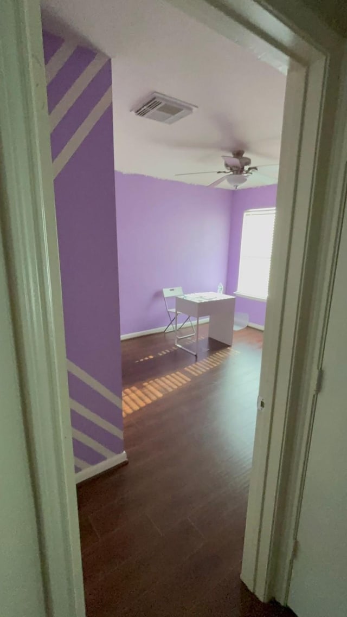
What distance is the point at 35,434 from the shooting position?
497 mm

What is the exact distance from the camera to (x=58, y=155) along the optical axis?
4.91ft

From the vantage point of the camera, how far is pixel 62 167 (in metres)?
1.53

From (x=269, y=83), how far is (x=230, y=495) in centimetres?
254

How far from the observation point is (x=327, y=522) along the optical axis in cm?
110

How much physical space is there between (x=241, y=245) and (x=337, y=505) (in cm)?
497

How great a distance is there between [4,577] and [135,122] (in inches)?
104

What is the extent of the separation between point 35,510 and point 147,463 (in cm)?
181

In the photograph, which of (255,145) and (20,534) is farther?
(255,145)

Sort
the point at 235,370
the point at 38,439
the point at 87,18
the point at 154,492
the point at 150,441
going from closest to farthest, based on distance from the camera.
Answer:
the point at 38,439
the point at 87,18
the point at 154,492
the point at 150,441
the point at 235,370

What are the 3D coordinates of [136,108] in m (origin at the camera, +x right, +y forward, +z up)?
(-0.26, 2.09, 1.41)

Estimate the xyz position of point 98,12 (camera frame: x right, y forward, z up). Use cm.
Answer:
(-31, 125, 125)

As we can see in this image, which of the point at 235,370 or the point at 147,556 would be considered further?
the point at 235,370

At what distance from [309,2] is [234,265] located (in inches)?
199

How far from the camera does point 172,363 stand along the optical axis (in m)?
3.80

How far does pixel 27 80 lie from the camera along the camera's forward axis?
16.1 inches

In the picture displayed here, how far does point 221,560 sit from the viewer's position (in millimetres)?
1515

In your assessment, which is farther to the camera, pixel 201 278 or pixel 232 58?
pixel 201 278

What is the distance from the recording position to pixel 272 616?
1.28 metres

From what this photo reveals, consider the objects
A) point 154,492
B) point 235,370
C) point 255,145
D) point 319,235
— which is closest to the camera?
point 319,235

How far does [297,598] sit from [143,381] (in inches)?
88.8

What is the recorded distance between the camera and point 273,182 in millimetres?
4520

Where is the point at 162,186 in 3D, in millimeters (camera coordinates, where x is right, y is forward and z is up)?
(-173, 4594, 1898)
